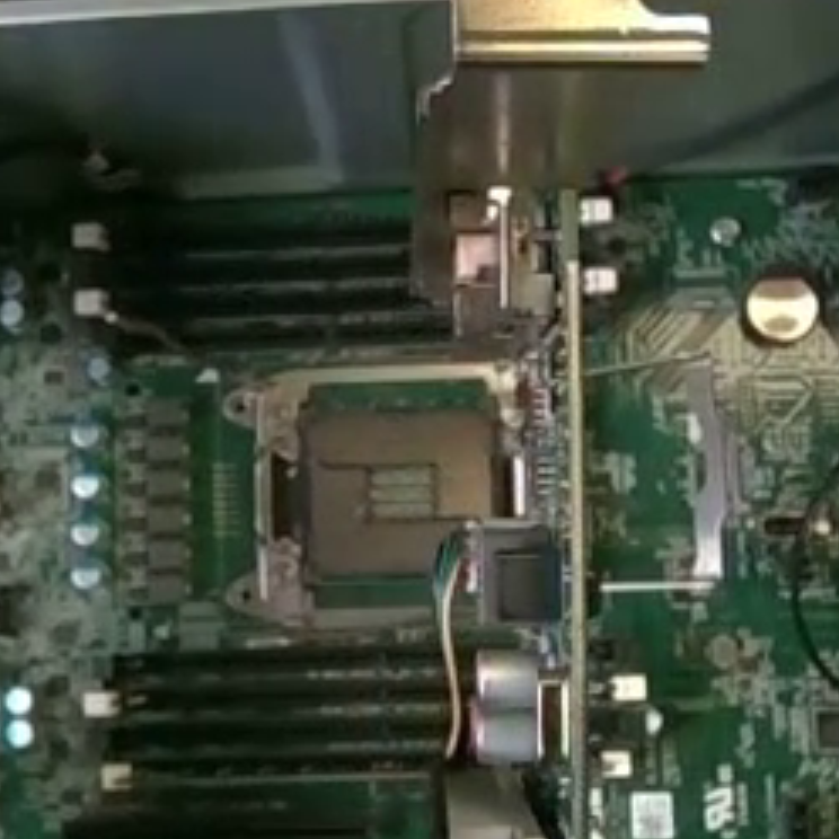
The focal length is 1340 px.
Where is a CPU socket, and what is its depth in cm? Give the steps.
Location: (380, 455)
Endpoints: (256, 496), (517, 491)
Size in pixels = √((517 - 256)² + (496 - 491)²) = 261 px
True size ≈ 7.6 cm
Distance = focal length · true size / size in pixels = 1340 · 7.6 / 261 = 39.0 cm
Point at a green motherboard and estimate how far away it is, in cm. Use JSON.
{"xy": [184, 658], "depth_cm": 38.5}
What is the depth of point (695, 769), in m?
0.376
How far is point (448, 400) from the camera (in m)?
0.392
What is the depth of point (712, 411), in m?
0.337
